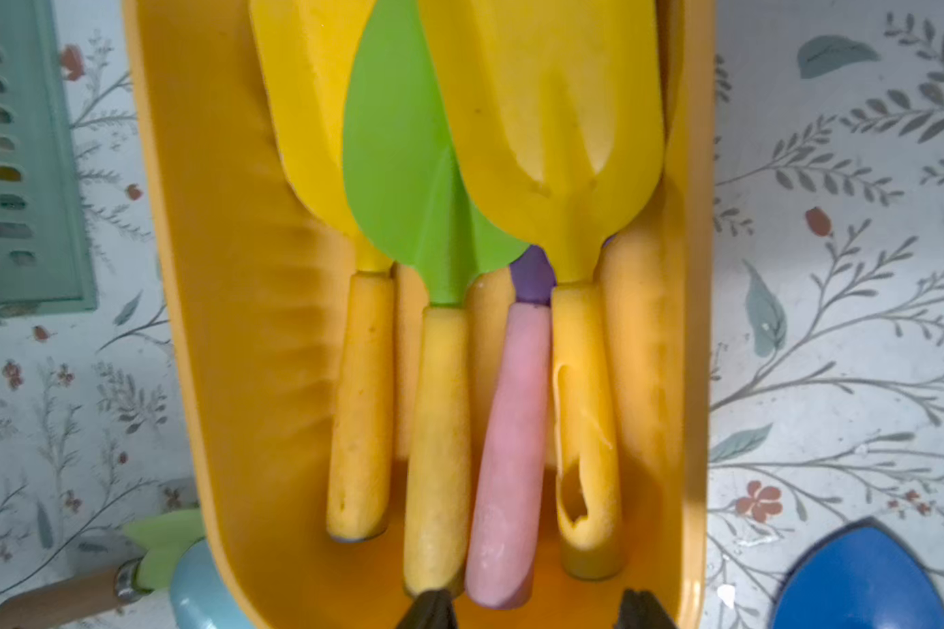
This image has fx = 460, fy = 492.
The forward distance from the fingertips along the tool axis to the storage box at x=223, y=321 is 9 centimeters.
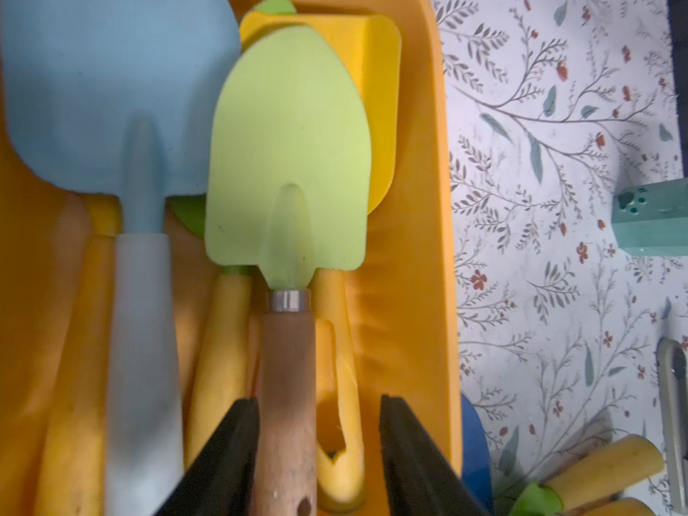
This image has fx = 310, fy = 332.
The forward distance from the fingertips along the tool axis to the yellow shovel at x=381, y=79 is 9 centimeters.
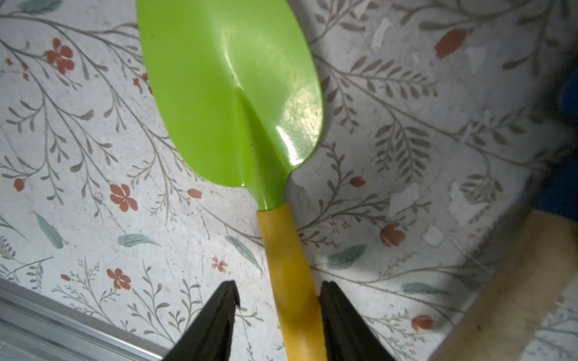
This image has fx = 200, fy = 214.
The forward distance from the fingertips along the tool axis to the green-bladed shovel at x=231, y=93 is 4 centimeters.
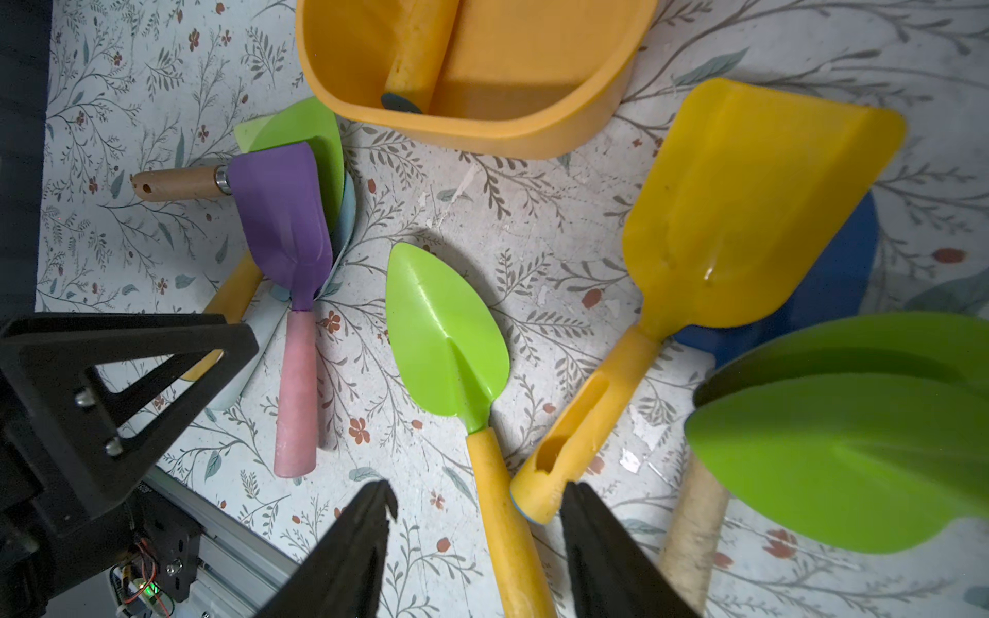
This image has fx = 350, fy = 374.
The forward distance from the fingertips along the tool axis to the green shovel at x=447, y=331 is 12 centimeters.
